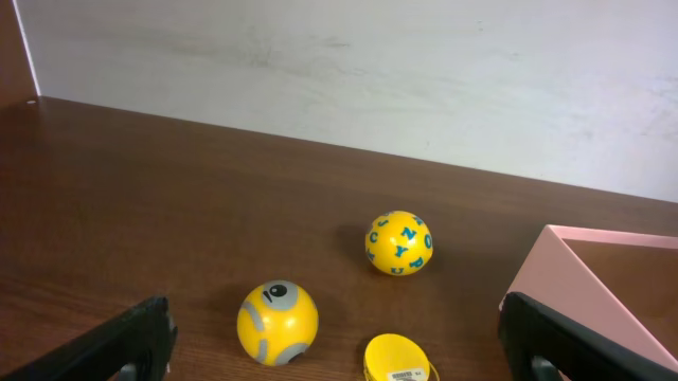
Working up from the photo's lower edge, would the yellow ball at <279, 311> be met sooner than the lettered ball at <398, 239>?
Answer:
Yes.
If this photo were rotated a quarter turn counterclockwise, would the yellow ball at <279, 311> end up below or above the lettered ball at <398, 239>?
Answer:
Below.
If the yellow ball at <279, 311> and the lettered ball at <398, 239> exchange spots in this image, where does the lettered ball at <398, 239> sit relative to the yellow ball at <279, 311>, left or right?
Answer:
Left.
